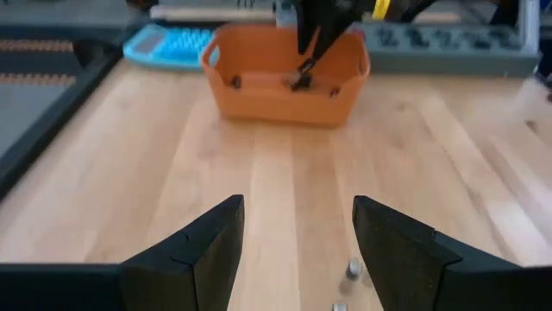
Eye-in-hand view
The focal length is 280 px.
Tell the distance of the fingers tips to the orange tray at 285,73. 0.354 metres
